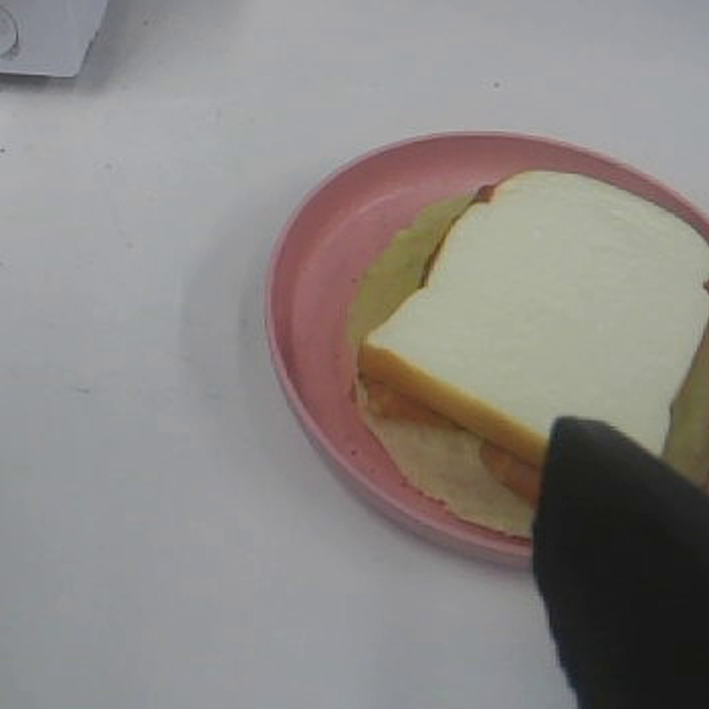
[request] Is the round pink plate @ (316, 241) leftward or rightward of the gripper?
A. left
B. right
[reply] B. right
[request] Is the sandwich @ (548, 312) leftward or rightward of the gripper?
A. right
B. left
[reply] A. right
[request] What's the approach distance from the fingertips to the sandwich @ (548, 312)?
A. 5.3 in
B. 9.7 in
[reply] B. 9.7 in
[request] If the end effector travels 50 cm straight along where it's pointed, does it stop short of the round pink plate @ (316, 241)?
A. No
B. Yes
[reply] A. No
